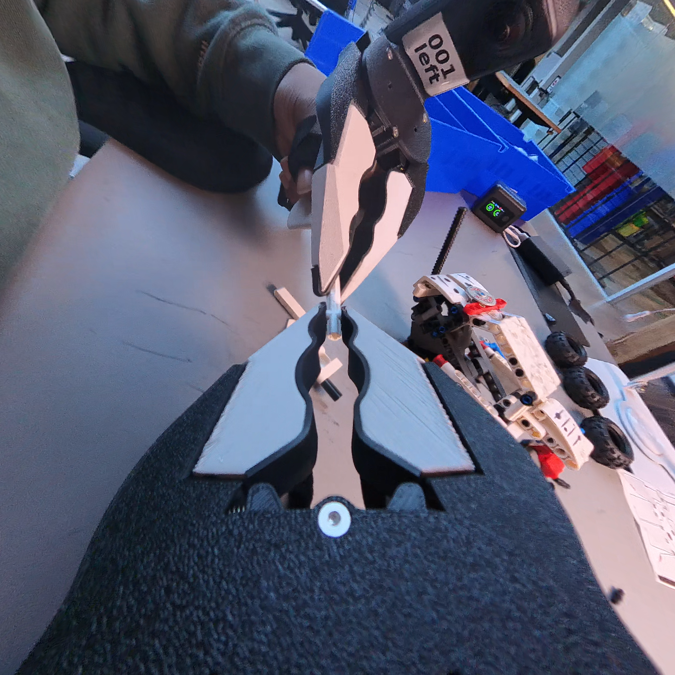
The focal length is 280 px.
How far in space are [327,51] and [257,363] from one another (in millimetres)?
517

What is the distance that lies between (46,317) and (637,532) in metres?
0.522

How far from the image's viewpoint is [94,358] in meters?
0.152

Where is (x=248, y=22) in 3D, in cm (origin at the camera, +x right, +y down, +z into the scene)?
(-6.5, -23.0, 20.7)

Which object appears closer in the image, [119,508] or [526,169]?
[119,508]

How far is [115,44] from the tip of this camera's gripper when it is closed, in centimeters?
28.9

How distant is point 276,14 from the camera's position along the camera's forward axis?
7.962 feet

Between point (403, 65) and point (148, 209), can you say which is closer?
point (403, 65)

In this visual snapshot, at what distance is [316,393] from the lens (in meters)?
0.203

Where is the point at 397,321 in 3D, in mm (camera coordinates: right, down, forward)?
(60, -16, 283)

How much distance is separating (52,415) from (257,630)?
0.154m

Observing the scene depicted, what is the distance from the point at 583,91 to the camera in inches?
161.96

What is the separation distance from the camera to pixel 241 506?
0.061 metres

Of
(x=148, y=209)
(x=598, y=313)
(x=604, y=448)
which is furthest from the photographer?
(x=598, y=313)

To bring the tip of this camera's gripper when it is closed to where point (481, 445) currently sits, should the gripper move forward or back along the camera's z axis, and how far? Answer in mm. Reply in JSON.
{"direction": "back", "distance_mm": 83}

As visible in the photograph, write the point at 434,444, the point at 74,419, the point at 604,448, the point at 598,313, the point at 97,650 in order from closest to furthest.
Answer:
1. the point at 97,650
2. the point at 434,444
3. the point at 74,419
4. the point at 604,448
5. the point at 598,313

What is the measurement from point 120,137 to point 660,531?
0.638m

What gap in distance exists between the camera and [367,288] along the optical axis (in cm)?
28.7

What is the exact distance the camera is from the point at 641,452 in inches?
14.52

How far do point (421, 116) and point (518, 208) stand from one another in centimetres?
43.1

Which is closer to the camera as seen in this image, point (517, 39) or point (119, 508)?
point (119, 508)

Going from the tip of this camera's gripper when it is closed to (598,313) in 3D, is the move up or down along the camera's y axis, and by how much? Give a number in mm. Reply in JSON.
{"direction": "up", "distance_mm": 232}

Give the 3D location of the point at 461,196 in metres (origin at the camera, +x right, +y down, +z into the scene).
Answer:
(0.246, -0.280, 0.564)

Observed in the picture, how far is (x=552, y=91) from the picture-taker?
4592 mm

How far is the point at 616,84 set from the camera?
3.745 meters

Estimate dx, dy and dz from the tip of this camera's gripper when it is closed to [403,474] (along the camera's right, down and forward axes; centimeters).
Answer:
(1.5, 4.6, -8.7)

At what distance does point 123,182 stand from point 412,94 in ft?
0.711
